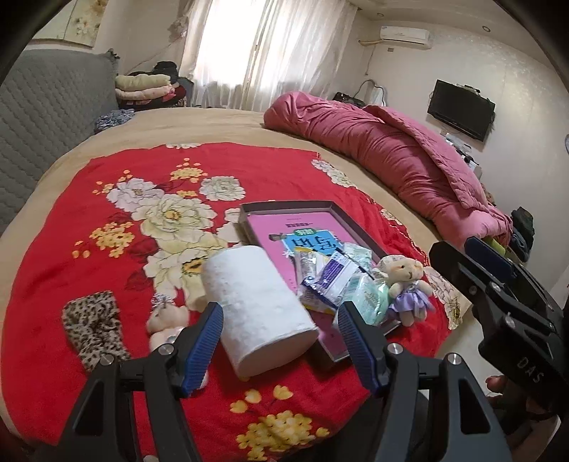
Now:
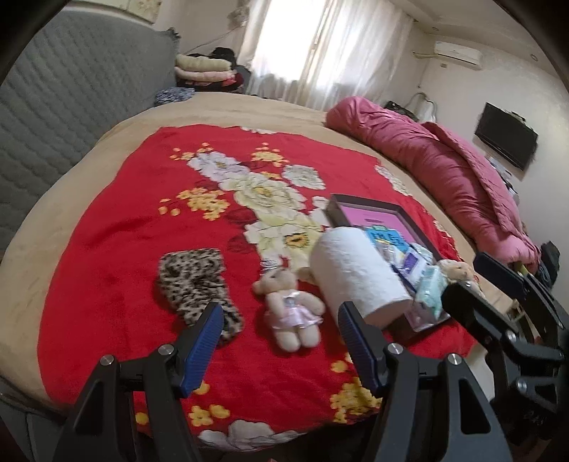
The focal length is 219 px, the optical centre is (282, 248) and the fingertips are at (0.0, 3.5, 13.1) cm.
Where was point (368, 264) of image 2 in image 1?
[247, 293]
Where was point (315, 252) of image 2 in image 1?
[203, 281]
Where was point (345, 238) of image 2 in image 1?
[228, 263]
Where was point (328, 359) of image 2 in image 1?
[225, 400]
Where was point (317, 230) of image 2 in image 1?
[222, 250]
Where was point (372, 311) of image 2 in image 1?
[247, 353]
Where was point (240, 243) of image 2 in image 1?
[138, 279]
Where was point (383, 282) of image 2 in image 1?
[266, 315]
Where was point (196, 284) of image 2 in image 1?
[94, 329]
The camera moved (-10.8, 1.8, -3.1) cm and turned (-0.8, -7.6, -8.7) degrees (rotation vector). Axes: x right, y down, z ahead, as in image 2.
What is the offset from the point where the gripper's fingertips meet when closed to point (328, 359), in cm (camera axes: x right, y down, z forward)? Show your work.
In image 1: (225, 400)
Lens distortion: too large to triangulate
Depth by eye ≈ 21.8 cm
Right of the camera ≈ 5.2 cm
Down from the camera ≈ 12.5 cm
Offset = (right, down, depth) - fingertips = (5.2, 12.5, 21.8) - (0.0, 3.5, 13.1) = (5.2, 9.0, 8.7) cm
Between the fingers? no
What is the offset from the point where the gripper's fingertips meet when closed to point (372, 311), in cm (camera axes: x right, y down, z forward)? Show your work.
In image 1: (247, 353)
Lens distortion: too large to triangulate
Depth by eye ≈ 19.7 cm
Right of the camera ≈ 8.9 cm
Down from the camera ≈ 6.2 cm
Offset = (right, down, depth) - fingertips = (8.9, 6.2, 19.7) - (0.0, 3.5, 13.1) = (8.9, 2.7, 6.6) cm
Between the fingers? no
